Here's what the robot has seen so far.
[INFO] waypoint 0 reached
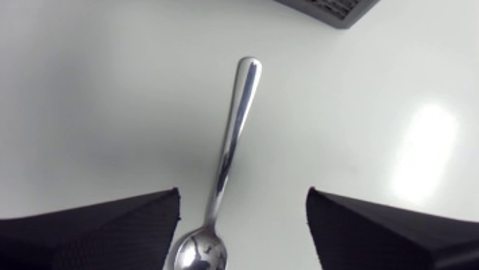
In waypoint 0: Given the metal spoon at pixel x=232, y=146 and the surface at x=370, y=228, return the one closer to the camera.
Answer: The surface at x=370, y=228.
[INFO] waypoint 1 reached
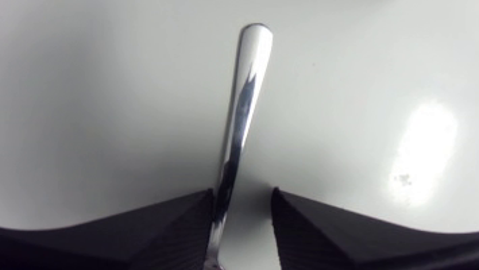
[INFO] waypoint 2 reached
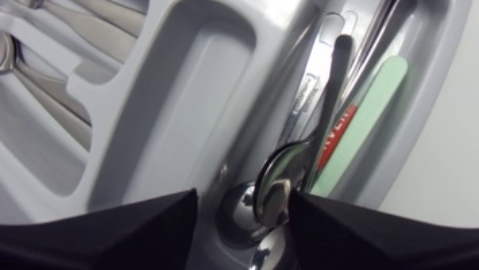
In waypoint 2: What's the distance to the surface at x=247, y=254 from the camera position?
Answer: Roughly 16.1 centimetres.
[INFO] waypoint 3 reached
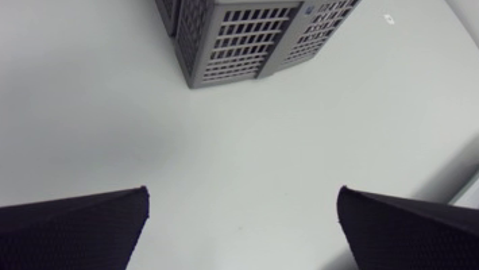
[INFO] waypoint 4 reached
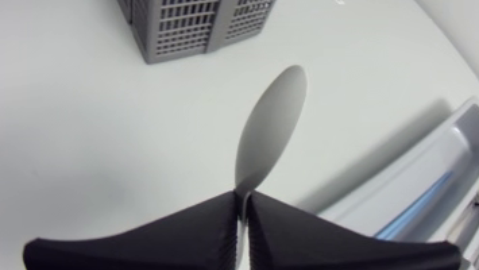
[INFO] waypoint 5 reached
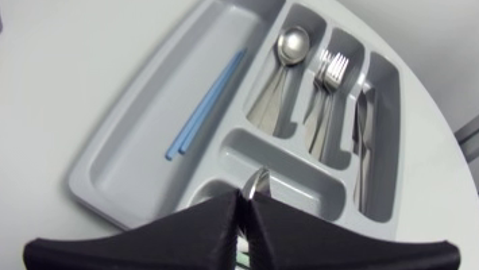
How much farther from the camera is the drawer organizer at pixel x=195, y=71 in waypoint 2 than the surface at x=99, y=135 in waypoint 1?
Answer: 3.6 centimetres.
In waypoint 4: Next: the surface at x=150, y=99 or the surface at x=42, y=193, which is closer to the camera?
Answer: The surface at x=42, y=193.
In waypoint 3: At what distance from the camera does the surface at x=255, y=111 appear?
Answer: Roughly 28.2 centimetres.
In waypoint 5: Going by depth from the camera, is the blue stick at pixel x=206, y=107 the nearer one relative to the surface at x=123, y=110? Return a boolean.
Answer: False
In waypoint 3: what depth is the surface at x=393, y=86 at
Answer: Roughly 34.7 centimetres.
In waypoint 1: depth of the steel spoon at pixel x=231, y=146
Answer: Roughly 11.4 centimetres.
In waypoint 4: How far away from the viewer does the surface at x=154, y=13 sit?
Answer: Roughly 23.4 centimetres.
